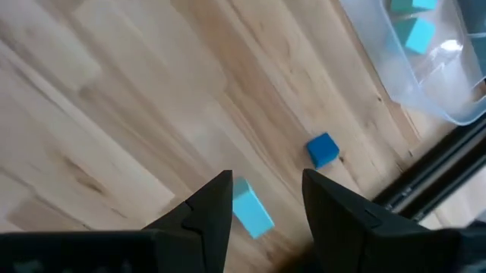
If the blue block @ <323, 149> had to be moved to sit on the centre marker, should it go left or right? Left.
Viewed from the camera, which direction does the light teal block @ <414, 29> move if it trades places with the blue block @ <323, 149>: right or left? Left.
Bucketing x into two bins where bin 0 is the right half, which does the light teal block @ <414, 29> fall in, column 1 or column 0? Column 0.
